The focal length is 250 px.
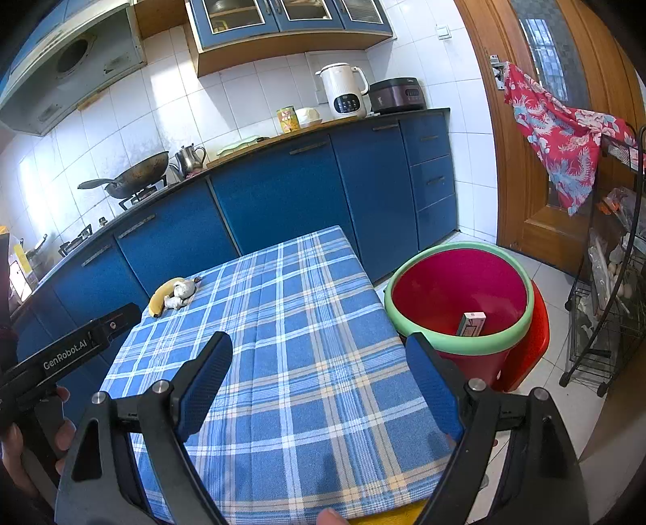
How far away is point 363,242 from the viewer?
1090 millimetres

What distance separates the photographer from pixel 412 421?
183 mm

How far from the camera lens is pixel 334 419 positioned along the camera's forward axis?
209mm

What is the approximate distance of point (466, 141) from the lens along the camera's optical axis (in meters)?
1.059

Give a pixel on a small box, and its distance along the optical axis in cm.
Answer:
(470, 323), 43.3 cm

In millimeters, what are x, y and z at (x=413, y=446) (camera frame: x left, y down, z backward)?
(-80, 155, -162)

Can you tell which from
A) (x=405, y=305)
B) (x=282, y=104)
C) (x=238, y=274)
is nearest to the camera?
(x=405, y=305)

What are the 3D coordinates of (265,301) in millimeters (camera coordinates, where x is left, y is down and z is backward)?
(95, 59, -416)

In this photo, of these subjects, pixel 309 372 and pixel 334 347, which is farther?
pixel 334 347

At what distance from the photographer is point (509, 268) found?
1.107 feet

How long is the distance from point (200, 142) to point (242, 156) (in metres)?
0.556

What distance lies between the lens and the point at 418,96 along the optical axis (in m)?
1.069

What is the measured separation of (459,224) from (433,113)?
28.42 inches

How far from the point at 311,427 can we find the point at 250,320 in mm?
217

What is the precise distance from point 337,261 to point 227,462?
36.9 centimetres

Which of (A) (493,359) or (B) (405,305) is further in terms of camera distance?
(B) (405,305)

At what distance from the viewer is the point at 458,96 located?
0.932m

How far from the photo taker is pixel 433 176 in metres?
1.168
